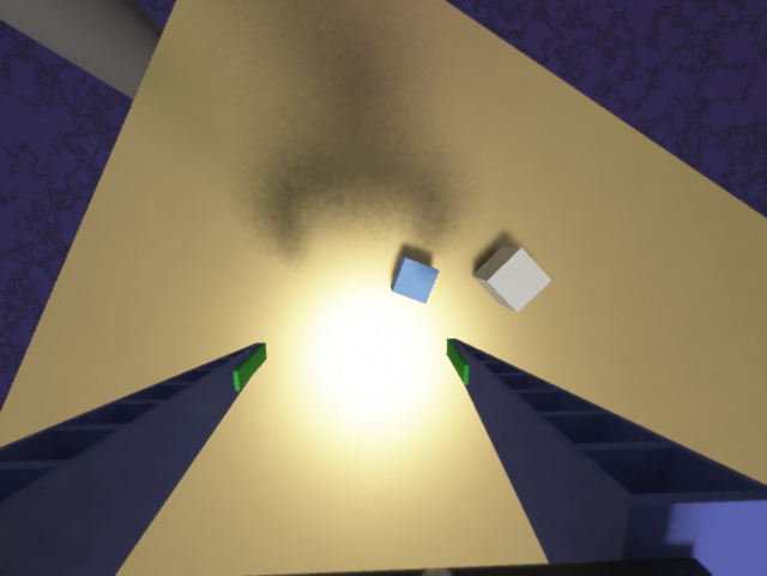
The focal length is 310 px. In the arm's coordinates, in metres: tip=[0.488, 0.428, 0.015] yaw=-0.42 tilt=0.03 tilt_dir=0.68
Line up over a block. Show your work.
Block: at (414, 280)
Going straight down, the gripper lands at: (362, 306)
Offset right in the picture ~ 0.038 m
Offset up in the picture ~ 0.023 m
Picture right, in the arm's axes = (cos(yaw), sin(yaw)) = (cos(-0.42), sin(-0.42)) = (0.913, -0.408)
Picture up, in the arm's axes = (-sin(yaw), cos(yaw)) = (0.408, 0.913)
Move = offset right * picture right + offset up * picture up = 0.038 * (0.913, -0.408) + 0.023 * (0.408, 0.913) = (0.044, 0.005) m
Goal = tip + move = (0.488, 0.428) + (0.044, 0.005) = (0.532, 0.433) m
Length of the move = sqrt(0.044**2 + 0.005**2) = 0.044 m
Lined up before the move (within 0.02 m)? 0.044 >= 0.02, so no
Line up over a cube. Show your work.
Cube: at (512, 277)
Going straight down, the gripper lands at: (362, 306)
Offset right in the picture ~ 0.106 m
Offset up in the picture ~ 0.024 m
Picture right, in the arm's axes = (cos(yaw), sin(yaw)) = (cos(-0.42), sin(-0.42)) = (0.913, -0.408)
Picture up, in the arm's axes = (-sin(yaw), cos(yaw)) = (0.408, 0.913)
Move = offset right * picture right + offset up * picture up = 0.106 * (0.913, -0.408) + 0.024 * (0.408, 0.913) = (0.107, -0.021) m
Goal = tip + move = (0.488, 0.428) + (0.107, -0.021) = (0.595, 0.407) m
Length of the move = sqrt(0.107**2 + (-0.021)**2) = 0.109 m
Lined up before the move (within 0.02 m)? 0.109 >= 0.02, so no
